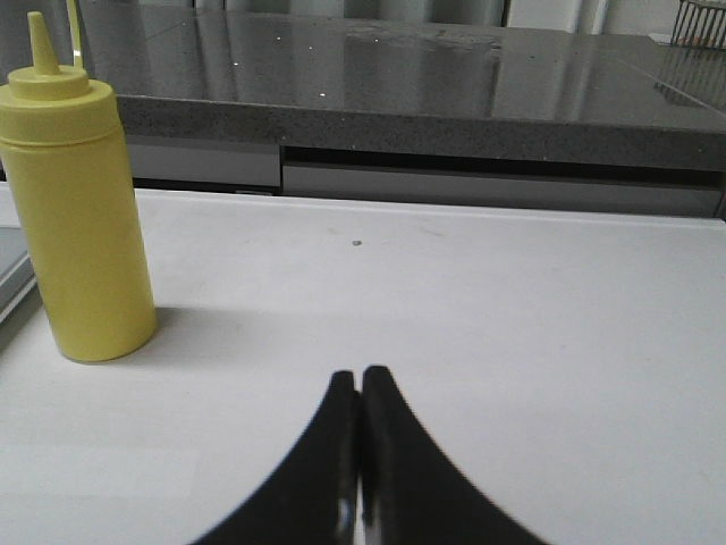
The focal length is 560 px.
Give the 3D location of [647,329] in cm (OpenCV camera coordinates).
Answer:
(21.4, 5.2, 41.9)

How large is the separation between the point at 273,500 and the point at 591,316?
40.7cm

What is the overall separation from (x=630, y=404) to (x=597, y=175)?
1.037ft

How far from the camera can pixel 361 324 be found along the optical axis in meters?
0.409

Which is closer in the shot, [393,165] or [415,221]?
[415,221]

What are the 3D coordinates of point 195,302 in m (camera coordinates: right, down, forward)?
(-0.123, 0.032, 0.420)

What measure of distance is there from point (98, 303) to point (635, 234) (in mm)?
482

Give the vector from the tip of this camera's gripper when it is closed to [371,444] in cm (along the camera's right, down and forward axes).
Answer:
(-0.1, -0.3, -3.0)

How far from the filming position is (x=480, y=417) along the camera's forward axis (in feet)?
1.097

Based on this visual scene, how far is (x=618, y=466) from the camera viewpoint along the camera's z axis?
1.011 feet

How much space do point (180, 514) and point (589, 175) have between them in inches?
20.03

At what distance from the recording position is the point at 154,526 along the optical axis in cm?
26.5

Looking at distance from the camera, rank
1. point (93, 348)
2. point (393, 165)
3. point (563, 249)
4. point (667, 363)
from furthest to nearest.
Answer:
point (393, 165) → point (563, 249) → point (667, 363) → point (93, 348)

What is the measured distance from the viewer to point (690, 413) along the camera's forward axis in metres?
0.345

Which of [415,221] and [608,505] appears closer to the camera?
[608,505]

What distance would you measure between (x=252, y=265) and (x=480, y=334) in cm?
19.6

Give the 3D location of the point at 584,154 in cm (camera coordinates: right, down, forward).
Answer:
(22.0, -10.2, 55.0)

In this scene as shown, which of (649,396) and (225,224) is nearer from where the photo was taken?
(649,396)

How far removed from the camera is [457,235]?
0.534 metres

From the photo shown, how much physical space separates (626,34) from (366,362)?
3.212 ft

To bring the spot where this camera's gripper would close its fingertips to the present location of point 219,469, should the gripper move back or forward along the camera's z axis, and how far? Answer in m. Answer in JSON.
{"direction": "forward", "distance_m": 0.178}

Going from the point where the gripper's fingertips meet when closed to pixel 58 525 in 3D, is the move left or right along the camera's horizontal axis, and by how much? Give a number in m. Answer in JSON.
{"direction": "left", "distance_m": 0.143}

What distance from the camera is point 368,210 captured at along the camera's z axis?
0.571 metres

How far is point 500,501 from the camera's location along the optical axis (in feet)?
0.936

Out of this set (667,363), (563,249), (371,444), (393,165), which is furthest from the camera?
(393,165)

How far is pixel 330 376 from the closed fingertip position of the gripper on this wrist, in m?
0.247

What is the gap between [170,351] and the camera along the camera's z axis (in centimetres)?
37.1
